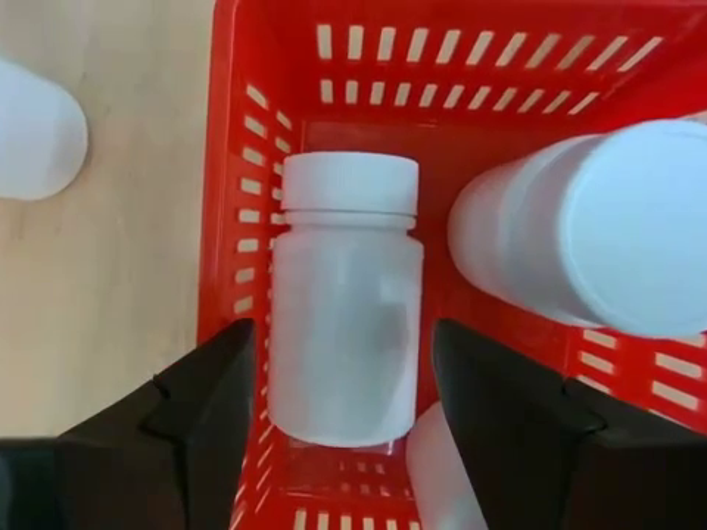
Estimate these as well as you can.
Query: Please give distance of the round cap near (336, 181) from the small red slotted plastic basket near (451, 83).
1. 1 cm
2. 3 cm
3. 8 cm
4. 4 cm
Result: 4. 4 cm
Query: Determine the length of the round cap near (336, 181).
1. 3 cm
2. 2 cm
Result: 1. 3 cm
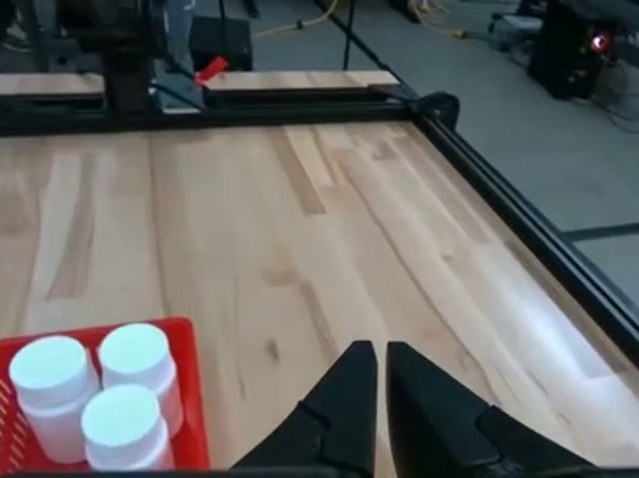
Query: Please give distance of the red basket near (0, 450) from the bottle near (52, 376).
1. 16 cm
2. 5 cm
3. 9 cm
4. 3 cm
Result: 2. 5 cm
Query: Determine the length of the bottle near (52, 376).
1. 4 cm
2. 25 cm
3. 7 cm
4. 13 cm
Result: 3. 7 cm
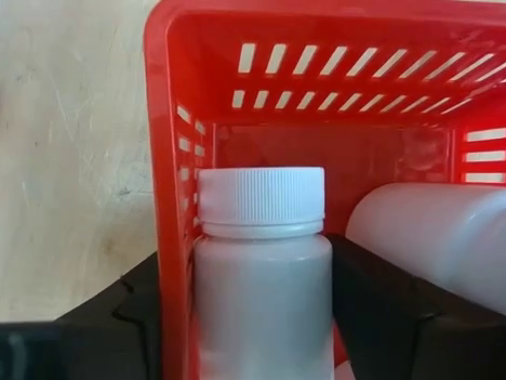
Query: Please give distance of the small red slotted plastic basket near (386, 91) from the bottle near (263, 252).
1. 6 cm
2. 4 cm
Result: 1. 6 cm
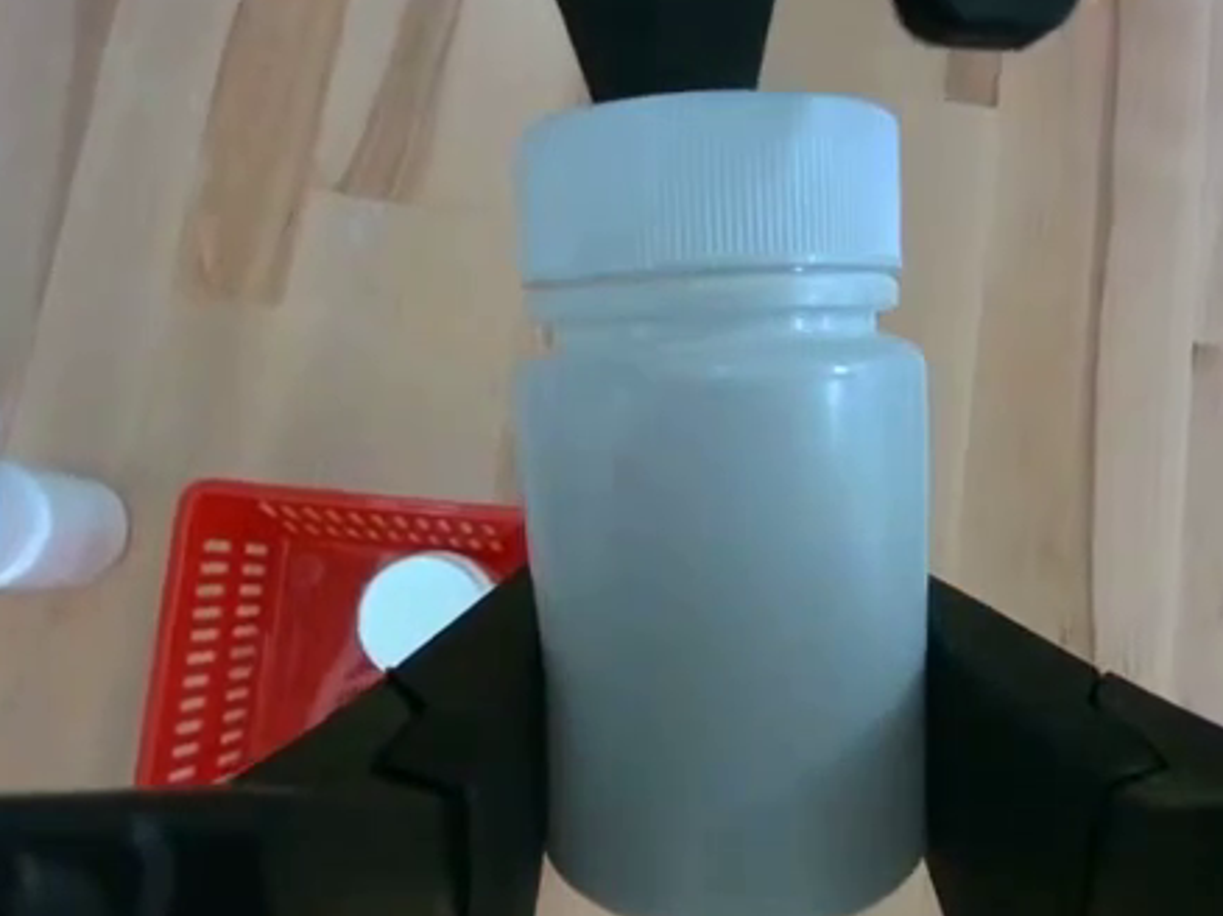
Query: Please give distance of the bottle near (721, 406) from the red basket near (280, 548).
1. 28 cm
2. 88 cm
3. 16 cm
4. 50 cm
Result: 1. 28 cm
